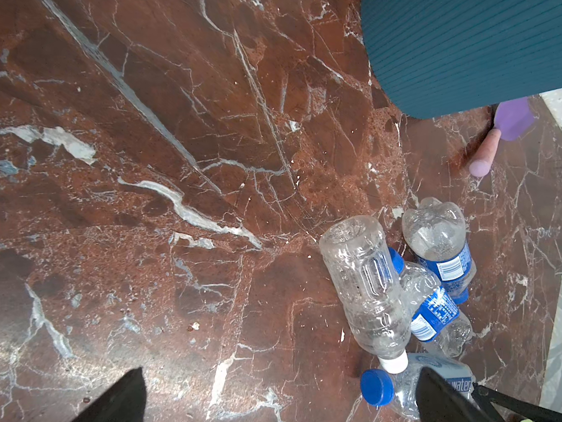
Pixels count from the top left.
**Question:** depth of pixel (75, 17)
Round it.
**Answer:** 8 in.

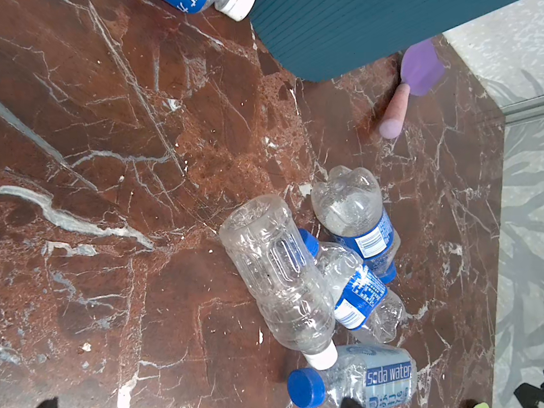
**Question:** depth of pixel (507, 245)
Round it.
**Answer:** 32 in.

